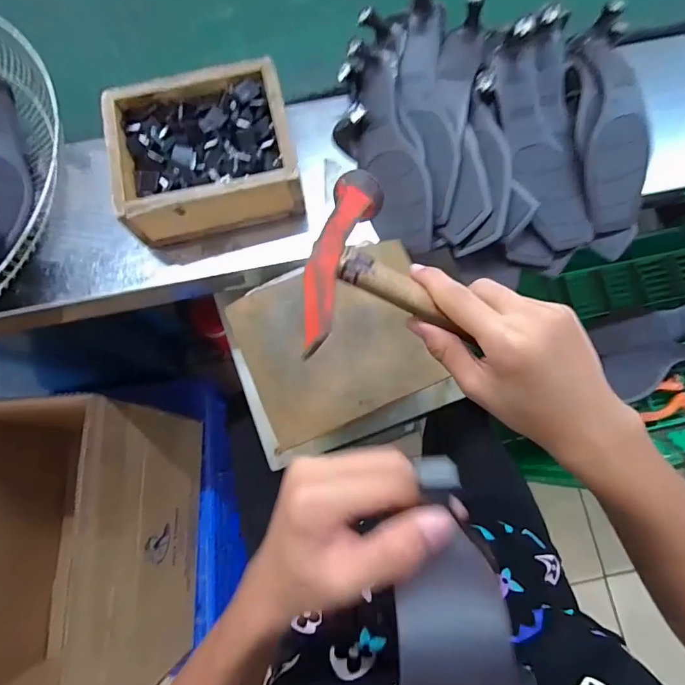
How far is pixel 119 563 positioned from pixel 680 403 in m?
0.842

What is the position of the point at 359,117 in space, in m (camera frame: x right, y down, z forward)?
(0.019, -0.234, 0.446)

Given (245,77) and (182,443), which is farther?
(182,443)

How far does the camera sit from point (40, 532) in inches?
31.48

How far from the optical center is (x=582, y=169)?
43.0cm

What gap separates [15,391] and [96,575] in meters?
0.558

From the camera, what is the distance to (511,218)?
0.416 m

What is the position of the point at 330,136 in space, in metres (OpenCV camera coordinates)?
(-0.011, -0.234, 0.488)

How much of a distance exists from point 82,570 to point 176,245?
0.421m

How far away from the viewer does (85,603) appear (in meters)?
0.511

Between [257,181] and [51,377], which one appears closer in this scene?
[257,181]

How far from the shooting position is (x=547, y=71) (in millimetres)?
430

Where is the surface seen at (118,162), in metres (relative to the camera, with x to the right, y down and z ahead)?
(-0.221, -0.177, 0.428)

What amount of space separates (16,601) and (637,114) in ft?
3.862

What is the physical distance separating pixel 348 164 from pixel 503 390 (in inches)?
13.24

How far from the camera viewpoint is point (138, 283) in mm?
461

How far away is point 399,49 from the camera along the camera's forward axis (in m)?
0.445

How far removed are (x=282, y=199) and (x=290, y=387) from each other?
0.649 ft

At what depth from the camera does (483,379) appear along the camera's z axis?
25.5 centimetres

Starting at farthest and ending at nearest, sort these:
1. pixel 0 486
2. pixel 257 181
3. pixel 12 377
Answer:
1. pixel 12 377
2. pixel 0 486
3. pixel 257 181

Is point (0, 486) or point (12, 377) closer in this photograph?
point (0, 486)

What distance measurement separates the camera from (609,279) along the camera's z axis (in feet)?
2.099

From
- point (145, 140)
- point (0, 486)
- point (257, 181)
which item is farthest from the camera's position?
point (0, 486)
